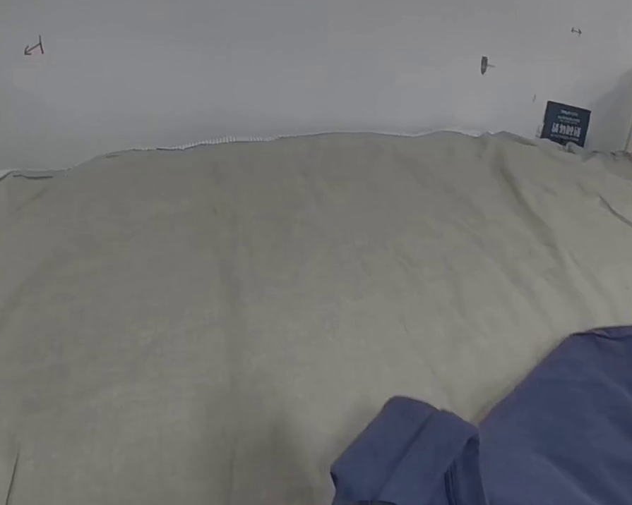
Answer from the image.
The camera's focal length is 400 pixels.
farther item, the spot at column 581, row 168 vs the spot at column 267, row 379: spot at column 581, row 168
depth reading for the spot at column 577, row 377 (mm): 226
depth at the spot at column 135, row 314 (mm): 301
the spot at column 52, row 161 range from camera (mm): 764
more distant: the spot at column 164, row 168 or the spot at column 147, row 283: spot at column 164, row 168
